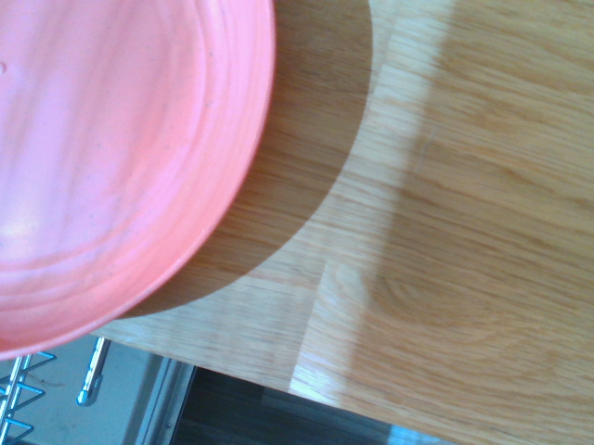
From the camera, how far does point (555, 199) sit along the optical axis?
0.208 meters

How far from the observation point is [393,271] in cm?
20.8

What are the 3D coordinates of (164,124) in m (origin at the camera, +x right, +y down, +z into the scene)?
(-0.049, -0.034, 0.207)

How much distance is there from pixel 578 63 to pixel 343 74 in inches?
3.39

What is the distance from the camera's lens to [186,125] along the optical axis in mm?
206

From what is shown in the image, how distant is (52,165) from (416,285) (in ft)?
0.461

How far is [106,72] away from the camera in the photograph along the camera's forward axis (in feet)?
0.684

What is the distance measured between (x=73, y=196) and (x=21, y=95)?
4.2 centimetres

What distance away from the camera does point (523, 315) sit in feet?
0.677

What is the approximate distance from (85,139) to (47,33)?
0.137 feet

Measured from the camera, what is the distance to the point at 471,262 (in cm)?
20.7

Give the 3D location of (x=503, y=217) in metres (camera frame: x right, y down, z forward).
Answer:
(0.075, 0.000, 0.208)

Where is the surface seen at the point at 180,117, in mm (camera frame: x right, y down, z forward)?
(-43, -37, 207)

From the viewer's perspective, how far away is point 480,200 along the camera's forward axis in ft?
0.682

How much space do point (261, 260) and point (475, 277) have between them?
79 mm

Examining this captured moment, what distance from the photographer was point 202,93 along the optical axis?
0.205 metres

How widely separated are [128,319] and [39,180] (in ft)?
0.198

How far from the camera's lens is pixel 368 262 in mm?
208
